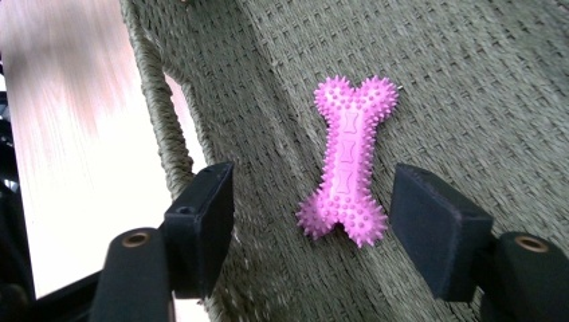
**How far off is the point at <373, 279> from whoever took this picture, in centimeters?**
19.5 cm.

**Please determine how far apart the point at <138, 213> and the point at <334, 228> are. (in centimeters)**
Roughly 17.7 cm.

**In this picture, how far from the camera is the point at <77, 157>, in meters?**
The point at <77, 157> sits about 0.301 m away.

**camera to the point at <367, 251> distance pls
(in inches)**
7.9 in from the camera.

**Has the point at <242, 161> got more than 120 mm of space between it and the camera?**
Yes.

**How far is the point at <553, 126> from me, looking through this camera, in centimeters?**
Around 19.2 cm.

